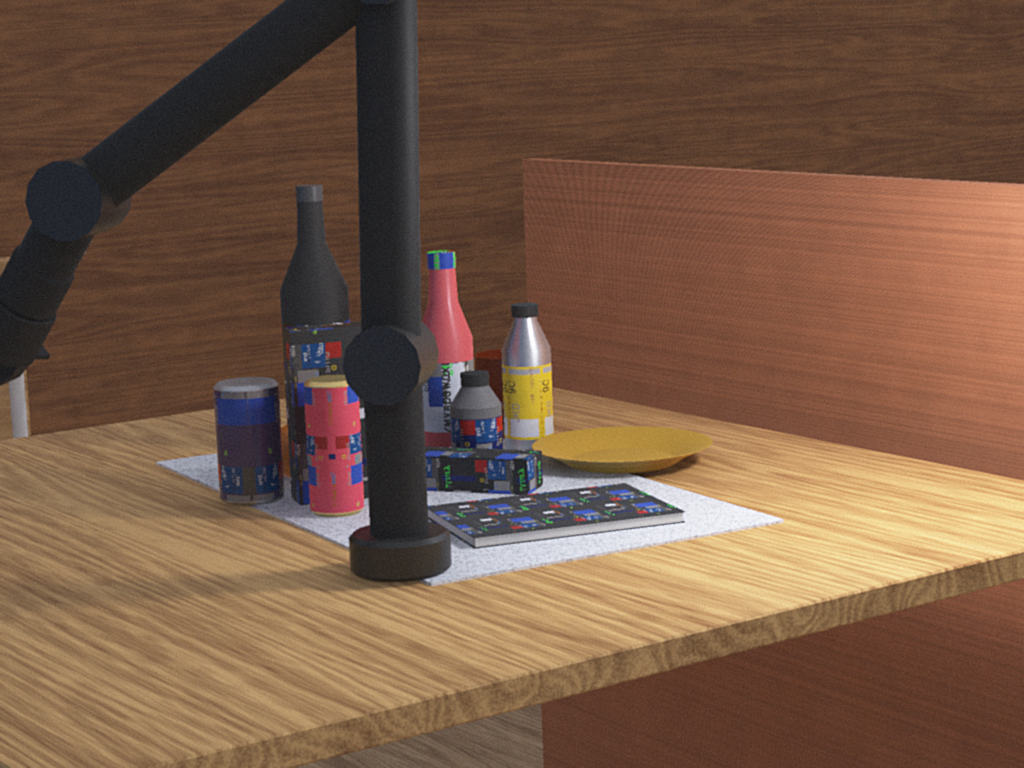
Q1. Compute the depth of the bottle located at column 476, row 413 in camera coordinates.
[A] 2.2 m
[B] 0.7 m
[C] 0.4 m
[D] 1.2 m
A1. A

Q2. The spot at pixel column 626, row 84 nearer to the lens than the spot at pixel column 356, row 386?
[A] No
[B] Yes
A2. A

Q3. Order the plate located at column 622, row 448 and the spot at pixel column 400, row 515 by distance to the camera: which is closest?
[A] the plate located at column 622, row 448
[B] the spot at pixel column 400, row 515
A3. B

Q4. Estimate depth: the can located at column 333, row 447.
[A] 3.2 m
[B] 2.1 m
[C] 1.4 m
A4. B

